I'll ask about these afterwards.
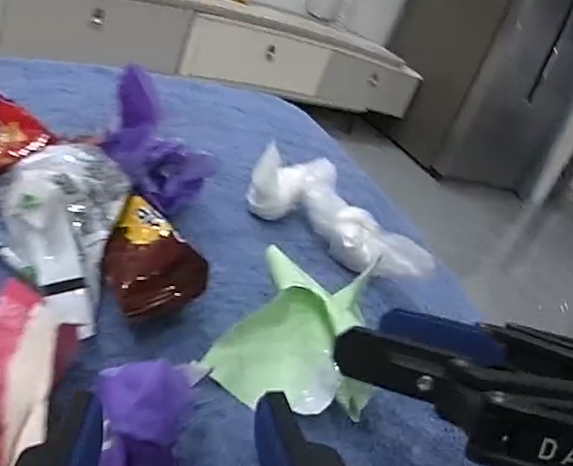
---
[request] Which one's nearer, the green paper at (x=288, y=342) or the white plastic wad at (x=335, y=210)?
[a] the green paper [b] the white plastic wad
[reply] a
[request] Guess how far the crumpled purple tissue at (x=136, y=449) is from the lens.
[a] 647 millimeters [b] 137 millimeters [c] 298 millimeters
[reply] b
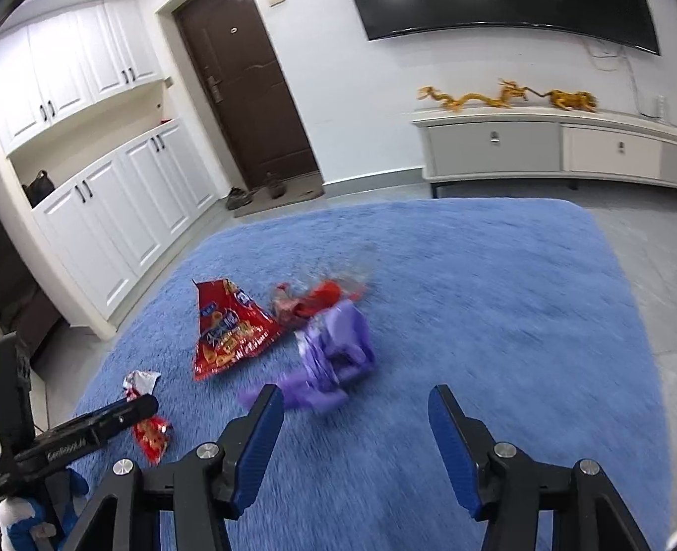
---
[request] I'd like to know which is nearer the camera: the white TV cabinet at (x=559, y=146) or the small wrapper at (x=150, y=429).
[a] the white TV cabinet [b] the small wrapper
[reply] b
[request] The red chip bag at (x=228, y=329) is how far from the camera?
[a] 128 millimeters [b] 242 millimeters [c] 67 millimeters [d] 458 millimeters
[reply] b
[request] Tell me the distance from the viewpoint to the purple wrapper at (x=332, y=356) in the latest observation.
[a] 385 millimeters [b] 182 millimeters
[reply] b
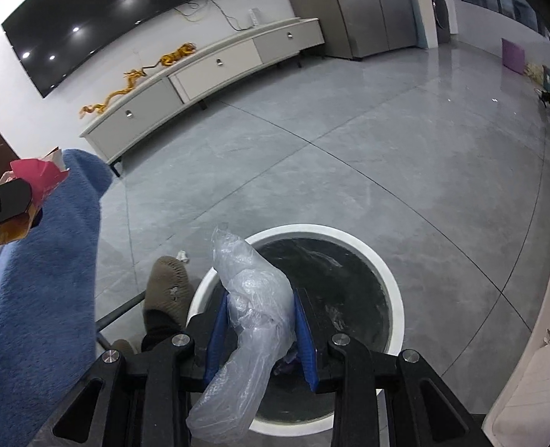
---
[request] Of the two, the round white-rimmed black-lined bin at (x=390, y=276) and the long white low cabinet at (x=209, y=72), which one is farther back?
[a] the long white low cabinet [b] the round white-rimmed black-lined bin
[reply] a
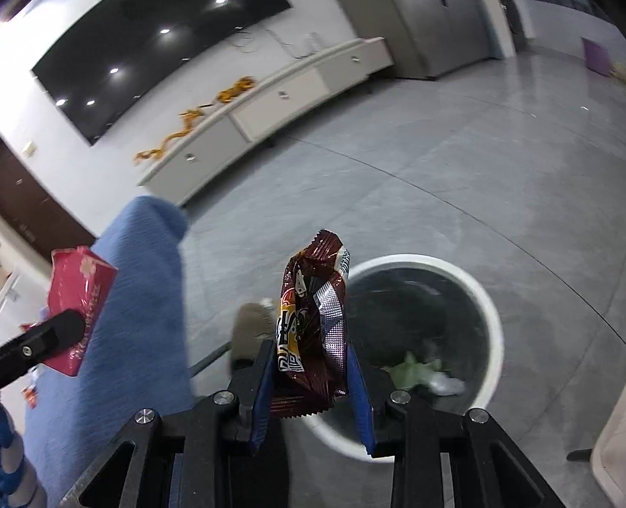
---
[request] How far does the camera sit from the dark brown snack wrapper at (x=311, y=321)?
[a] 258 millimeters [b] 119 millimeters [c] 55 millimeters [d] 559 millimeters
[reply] b
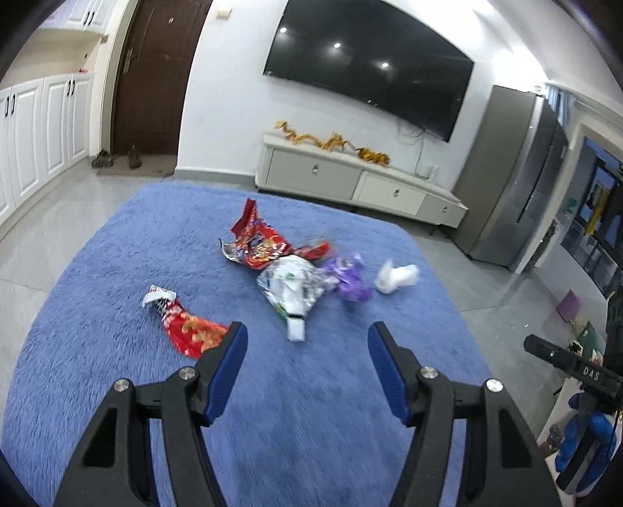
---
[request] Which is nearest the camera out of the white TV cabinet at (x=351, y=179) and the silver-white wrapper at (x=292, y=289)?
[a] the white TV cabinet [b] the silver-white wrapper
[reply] b
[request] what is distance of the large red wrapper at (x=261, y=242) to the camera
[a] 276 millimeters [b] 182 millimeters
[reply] a
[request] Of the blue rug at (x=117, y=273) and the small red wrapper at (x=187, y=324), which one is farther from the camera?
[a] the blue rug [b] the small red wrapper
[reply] a
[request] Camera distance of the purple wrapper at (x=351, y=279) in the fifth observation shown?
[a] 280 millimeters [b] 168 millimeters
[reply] a
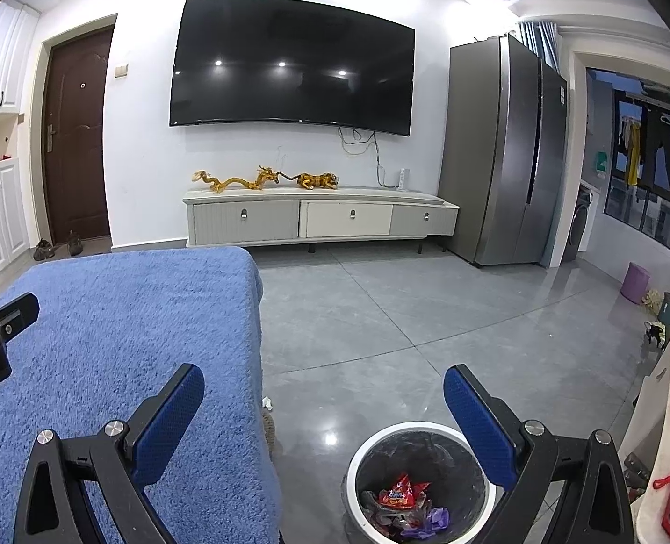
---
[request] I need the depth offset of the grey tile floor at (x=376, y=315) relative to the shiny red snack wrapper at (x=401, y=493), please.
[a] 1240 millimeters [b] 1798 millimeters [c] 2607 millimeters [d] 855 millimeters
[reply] d
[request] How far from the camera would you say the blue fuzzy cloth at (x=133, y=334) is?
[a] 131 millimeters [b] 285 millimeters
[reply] b
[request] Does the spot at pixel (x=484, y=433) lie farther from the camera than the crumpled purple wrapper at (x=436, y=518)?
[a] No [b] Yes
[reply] a
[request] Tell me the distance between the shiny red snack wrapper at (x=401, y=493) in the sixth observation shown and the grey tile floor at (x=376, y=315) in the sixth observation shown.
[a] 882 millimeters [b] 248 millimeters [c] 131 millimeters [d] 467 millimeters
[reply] a
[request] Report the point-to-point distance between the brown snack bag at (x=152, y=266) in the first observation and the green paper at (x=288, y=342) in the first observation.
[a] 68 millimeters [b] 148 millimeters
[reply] a
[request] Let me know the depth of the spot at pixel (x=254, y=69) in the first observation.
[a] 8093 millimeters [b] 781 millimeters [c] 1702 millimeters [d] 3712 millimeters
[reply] c
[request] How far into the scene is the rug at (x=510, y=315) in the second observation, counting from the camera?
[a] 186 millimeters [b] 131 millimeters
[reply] a
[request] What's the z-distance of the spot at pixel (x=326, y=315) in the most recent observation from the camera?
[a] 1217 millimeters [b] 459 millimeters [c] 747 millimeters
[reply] a
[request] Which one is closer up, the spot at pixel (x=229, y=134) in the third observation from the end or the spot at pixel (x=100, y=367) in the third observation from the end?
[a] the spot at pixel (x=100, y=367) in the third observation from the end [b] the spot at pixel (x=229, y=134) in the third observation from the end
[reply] a
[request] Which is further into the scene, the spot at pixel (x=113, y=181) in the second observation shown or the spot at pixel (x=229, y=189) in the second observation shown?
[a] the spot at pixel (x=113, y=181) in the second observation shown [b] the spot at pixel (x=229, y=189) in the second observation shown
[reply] b
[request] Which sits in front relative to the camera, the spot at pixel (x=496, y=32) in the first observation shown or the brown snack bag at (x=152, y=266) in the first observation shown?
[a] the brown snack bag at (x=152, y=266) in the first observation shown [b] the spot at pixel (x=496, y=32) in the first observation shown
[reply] a
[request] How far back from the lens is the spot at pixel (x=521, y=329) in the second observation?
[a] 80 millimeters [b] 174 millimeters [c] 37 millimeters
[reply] b
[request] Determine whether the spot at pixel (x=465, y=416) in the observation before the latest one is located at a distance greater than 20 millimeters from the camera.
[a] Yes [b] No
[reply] a
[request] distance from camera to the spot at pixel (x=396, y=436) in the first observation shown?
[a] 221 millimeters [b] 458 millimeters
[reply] a
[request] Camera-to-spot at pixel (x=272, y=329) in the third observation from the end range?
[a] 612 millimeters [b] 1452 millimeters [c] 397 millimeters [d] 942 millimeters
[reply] a
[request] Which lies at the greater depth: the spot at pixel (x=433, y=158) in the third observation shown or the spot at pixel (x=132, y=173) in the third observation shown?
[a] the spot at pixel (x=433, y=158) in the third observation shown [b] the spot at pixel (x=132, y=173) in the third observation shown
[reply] b
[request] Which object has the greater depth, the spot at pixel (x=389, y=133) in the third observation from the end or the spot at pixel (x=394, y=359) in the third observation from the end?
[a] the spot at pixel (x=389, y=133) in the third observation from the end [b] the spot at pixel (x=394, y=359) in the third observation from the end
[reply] a
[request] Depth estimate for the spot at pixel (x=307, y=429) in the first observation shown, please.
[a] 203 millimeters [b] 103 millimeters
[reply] a
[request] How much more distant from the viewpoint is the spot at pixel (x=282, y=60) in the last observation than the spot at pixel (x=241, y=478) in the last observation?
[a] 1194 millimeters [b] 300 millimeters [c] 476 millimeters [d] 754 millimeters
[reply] a
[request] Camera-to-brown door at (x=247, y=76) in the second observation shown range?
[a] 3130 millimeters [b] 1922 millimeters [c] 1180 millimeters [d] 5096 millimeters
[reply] b
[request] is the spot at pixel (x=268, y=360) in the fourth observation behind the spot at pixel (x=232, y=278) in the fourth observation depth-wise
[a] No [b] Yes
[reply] a
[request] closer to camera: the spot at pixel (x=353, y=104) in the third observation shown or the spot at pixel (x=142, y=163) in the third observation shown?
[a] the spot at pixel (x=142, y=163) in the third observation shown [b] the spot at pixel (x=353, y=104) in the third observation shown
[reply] b
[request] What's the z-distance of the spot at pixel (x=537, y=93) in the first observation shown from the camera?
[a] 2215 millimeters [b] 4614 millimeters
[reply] a
